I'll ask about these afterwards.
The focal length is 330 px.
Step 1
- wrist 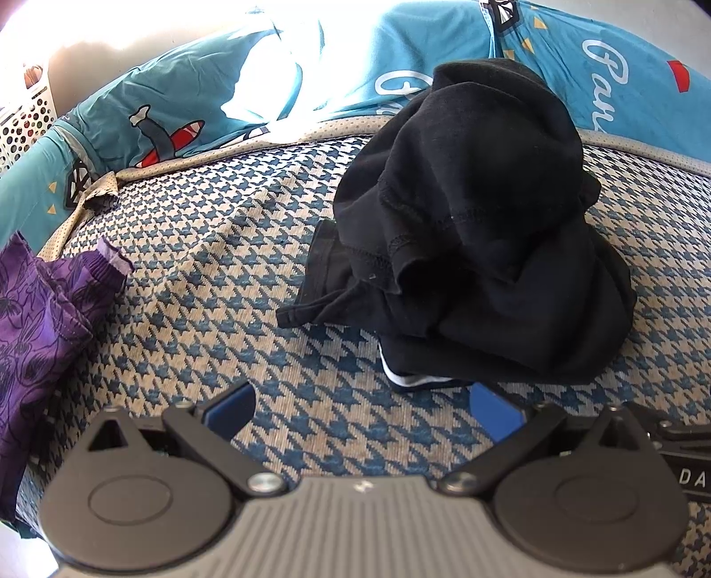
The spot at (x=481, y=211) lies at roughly 14.2 cm from the camera.
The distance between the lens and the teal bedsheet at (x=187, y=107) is 37.0 cm.
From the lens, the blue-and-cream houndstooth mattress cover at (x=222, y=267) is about 27.4 cm away.
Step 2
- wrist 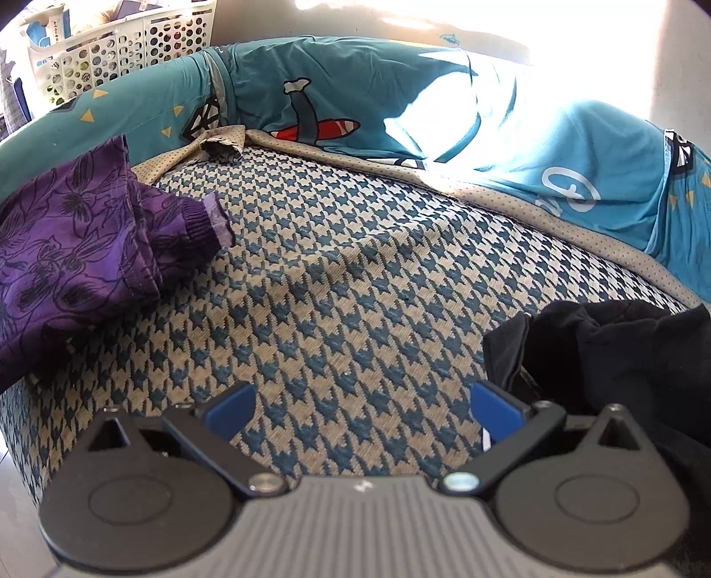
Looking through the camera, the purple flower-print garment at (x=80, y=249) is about 19.0 cm away.
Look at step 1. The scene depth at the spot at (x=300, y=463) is 17.8 cm.
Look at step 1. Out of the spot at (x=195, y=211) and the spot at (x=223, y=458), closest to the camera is the spot at (x=223, y=458).
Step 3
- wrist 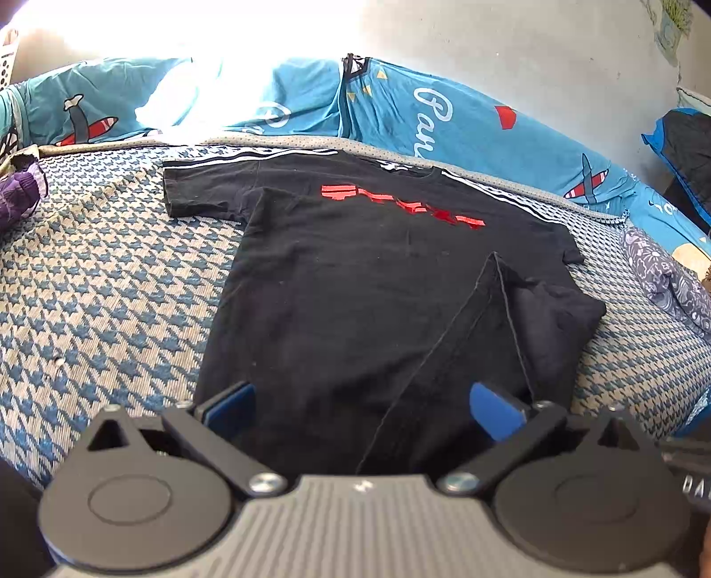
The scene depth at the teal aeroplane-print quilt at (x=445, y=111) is 53.0 cm.
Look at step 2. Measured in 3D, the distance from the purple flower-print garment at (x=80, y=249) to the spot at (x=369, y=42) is 43.0 cm.
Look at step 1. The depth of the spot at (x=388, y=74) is 33.6 cm.
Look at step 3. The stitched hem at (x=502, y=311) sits 28.1 cm from the camera.
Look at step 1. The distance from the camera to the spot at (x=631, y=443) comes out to 6.3 cm.
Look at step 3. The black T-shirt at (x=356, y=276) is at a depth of 26.8 cm.
